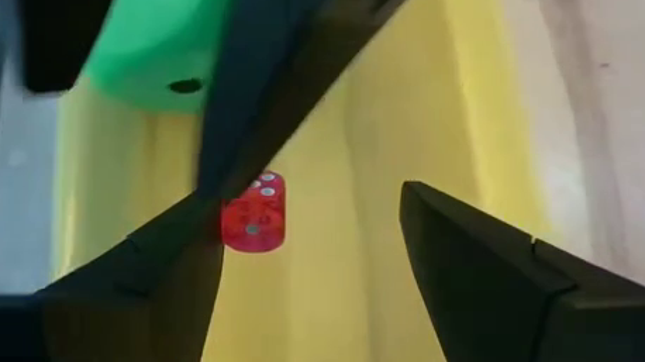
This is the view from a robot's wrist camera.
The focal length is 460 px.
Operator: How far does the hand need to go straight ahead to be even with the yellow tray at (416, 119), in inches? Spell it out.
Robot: four inches
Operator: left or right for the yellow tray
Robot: right
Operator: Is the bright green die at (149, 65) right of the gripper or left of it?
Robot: left
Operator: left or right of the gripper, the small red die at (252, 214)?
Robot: left
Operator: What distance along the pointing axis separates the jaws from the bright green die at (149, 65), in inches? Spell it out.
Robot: four inches
